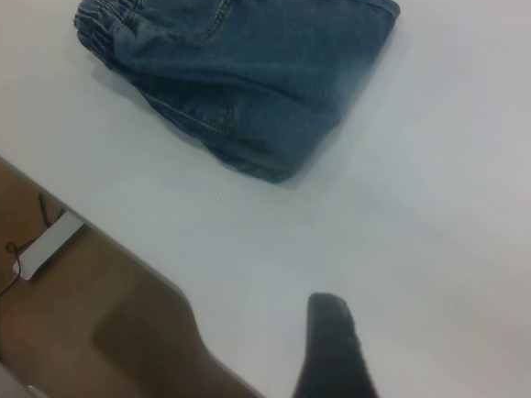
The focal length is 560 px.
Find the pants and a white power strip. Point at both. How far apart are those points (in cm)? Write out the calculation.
Pants: pixel (248, 58), depth ≈ 46.9 cm
White power strip: pixel (47, 243), depth ≈ 146.3 cm
Difference in the image plane ≈ 56.2 cm
Depth difference = 146.3 - 46.9 = 99.4 cm
Straight-line distance = sqrt(difference in the image plane^2 + depth difference^2) = sqrt(56.2^2 + 99.4^2) = 114.2 cm
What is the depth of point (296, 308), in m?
0.41
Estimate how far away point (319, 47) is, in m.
0.48
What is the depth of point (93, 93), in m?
0.54
